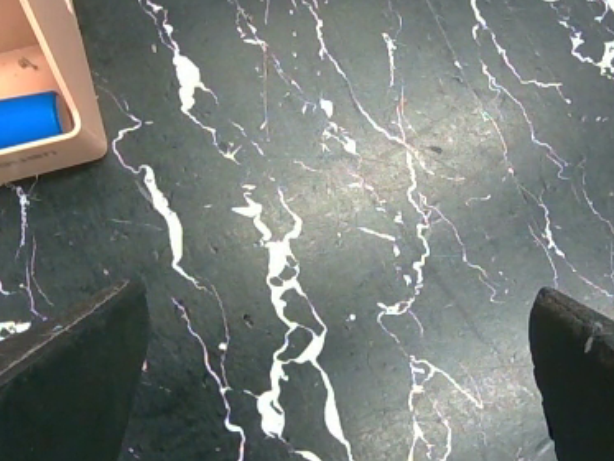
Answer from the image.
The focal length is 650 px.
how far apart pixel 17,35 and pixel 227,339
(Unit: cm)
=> Somewhere around 17cm.
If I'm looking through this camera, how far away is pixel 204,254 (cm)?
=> About 31cm from the camera.
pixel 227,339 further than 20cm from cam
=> Yes.
